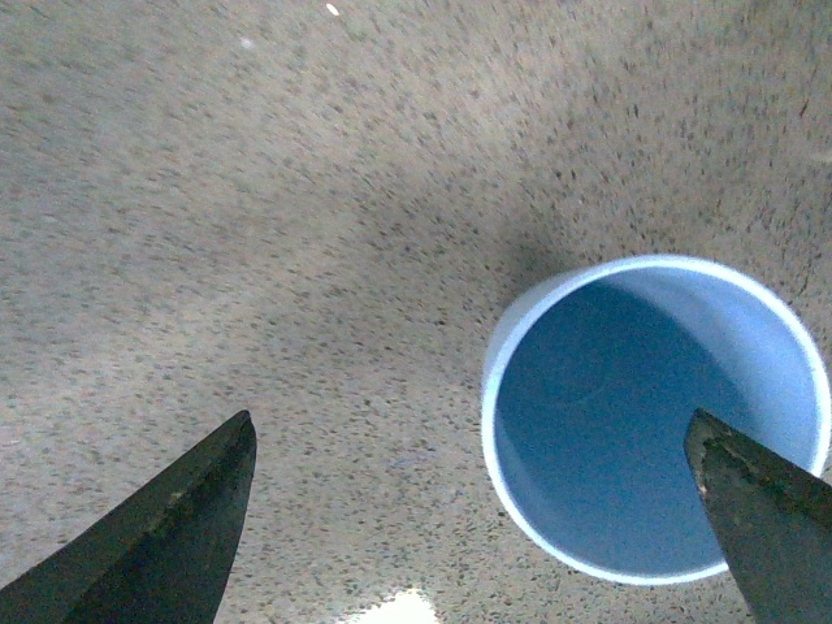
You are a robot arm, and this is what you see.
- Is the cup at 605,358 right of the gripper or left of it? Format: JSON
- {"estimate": "right"}
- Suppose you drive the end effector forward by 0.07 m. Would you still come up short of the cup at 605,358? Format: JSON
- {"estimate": true}
